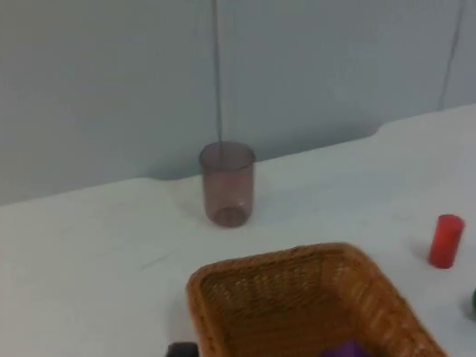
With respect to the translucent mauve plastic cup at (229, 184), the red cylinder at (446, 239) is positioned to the right in the frame.
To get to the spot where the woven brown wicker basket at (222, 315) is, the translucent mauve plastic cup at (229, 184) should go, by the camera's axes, 0.011 metres left, 0.147 metres down and 0.098 metres back.
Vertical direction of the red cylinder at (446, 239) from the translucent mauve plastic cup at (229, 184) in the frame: down
